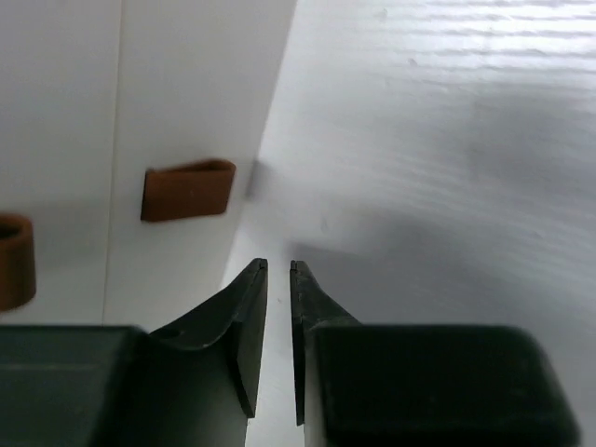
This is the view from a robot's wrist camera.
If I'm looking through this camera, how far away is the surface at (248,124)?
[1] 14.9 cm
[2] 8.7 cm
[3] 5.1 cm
1
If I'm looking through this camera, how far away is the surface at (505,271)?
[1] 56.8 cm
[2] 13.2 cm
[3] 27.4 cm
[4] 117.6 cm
2
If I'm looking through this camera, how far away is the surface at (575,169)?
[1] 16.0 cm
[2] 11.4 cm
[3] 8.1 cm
2
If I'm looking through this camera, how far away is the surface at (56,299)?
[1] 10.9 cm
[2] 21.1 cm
1
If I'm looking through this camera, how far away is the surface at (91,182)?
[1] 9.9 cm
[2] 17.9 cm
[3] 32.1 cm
1
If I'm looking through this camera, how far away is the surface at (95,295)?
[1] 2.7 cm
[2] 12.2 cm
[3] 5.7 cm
2
